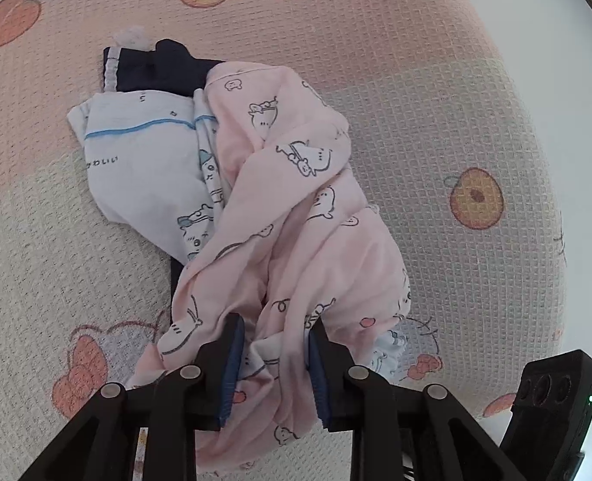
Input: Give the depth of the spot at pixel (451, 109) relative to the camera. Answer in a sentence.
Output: The distance between the lens and the spot at pixel (451, 109) is 187 mm.
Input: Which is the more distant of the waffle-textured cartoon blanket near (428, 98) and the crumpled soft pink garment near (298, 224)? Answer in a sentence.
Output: For the waffle-textured cartoon blanket near (428, 98) versus the crumpled soft pink garment near (298, 224), the deeper object is the waffle-textured cartoon blanket.
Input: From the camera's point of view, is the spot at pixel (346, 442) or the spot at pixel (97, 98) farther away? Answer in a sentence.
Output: Between the spot at pixel (97, 98) and the spot at pixel (346, 442), the greater distance from the camera belongs to the spot at pixel (346, 442).
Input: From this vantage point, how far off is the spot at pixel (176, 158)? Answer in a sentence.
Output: In camera coordinates, the spot at pixel (176, 158) has a depth of 134 mm.
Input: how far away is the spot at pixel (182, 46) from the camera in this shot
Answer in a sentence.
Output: Looking through the camera, the spot at pixel (182, 46) is about 145 mm away.
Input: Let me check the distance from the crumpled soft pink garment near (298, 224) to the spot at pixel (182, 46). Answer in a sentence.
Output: A string stretched from the crumpled soft pink garment near (298, 224) to the spot at pixel (182, 46) would measure 161 mm.
